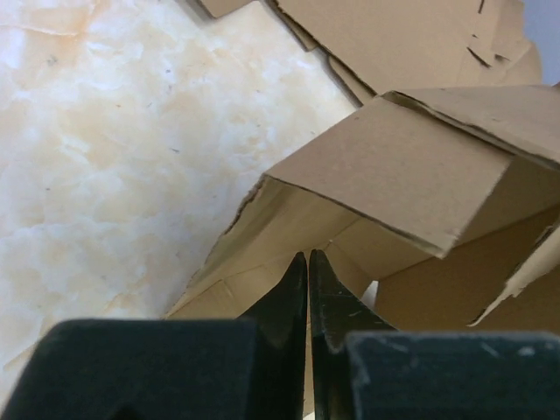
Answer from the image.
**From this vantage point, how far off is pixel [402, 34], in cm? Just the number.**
37.6

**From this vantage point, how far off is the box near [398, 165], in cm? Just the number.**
9.0

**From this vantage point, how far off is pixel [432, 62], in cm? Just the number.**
39.0

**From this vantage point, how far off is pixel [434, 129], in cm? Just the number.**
9.7

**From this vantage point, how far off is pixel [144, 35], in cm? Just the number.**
26.1

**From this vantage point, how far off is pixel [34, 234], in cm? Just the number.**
20.9

